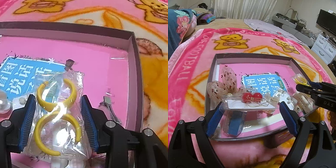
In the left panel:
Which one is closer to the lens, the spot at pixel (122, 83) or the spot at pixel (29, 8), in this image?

the spot at pixel (122, 83)

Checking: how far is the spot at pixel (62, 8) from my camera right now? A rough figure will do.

31 cm

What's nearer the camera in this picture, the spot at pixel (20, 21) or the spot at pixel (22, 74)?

the spot at pixel (22, 74)

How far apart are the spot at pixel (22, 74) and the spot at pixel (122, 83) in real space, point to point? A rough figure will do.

15 cm

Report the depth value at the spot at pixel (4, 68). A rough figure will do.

20 cm

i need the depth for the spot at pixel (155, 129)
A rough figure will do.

16 cm

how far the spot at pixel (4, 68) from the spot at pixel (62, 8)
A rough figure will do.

23 cm

